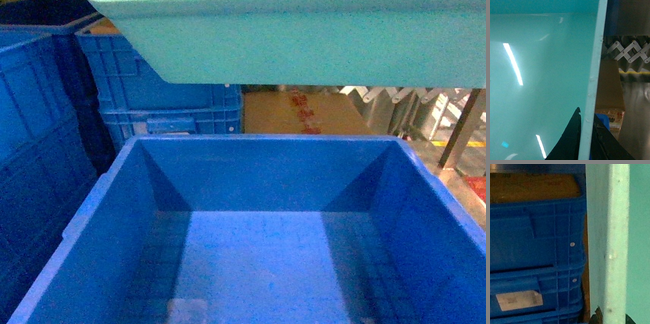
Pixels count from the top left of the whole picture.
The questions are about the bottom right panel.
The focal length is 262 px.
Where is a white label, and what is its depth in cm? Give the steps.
Position in the image: (518, 299)
Opposite edges: (498, 303), (541, 297)
Size in the image = sqrt((541 - 498)^2 + (303 - 297)^2) = 43 px
Actual size: about 9.2 cm
Distance from the camera = focal length * actual size / size in the image = 262 * 9.2 / 43 = 56.1 cm
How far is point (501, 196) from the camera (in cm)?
43.3
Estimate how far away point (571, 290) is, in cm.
58.8
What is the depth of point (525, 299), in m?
0.569
